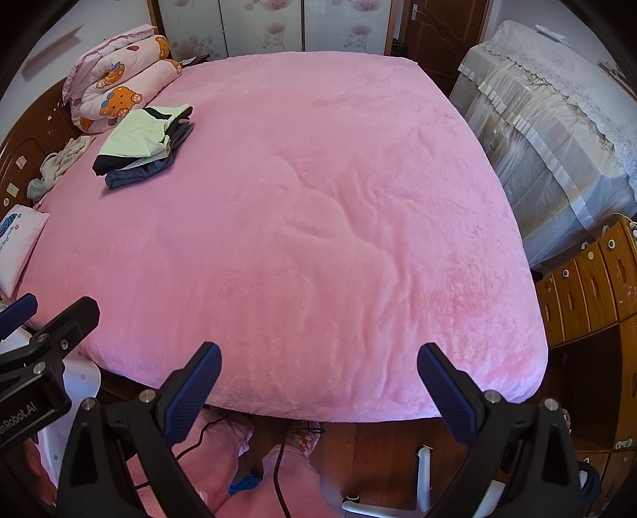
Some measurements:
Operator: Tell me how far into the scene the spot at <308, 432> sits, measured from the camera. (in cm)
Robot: about 62.1 cm
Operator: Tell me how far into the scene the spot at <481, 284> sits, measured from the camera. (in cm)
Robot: about 36.5 cm
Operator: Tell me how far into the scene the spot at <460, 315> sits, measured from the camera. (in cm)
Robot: about 34.3 cm
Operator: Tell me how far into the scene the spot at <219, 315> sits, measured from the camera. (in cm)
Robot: about 35.0 cm
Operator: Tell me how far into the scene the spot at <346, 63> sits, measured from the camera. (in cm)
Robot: about 90.7 cm
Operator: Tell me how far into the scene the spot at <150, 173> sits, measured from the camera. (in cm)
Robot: about 51.8 cm
